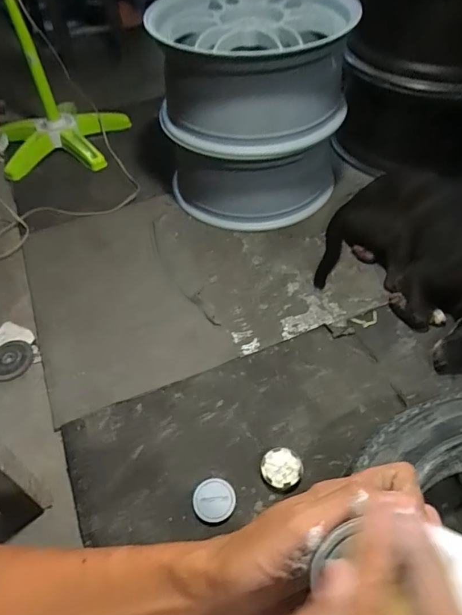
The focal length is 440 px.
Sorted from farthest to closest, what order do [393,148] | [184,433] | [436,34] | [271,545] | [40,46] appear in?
[40,46]
[393,148]
[436,34]
[184,433]
[271,545]

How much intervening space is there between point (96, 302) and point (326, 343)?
0.541m

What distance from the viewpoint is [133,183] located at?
1.316 metres

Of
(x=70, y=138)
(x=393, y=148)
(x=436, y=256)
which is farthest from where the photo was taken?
(x=70, y=138)

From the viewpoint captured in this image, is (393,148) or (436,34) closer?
(436,34)

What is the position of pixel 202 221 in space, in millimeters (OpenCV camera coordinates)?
(-79, -236, 1223)

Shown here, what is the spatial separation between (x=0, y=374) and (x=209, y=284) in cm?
48.7

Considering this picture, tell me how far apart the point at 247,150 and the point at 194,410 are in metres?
0.601

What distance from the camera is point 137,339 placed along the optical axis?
95.8 cm

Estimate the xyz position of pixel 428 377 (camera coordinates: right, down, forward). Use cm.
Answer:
(38.0, 13.6, 84.4)

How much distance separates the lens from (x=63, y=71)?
5.426 feet

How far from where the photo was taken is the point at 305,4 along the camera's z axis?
0.993 m

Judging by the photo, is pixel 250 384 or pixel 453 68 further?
pixel 453 68

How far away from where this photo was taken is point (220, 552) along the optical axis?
25.0 centimetres

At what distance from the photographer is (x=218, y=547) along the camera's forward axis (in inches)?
10.02

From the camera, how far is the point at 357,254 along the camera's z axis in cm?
107.2

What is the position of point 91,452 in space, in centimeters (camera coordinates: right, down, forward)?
(-24.9, 26.0, 78.7)

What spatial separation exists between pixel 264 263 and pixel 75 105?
3.991ft

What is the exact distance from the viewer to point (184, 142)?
107.9cm

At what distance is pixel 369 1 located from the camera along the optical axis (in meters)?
1.141

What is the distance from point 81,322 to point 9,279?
29.5 centimetres

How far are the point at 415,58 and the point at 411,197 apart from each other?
372 millimetres

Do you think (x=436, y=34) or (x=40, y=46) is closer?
(x=436, y=34)
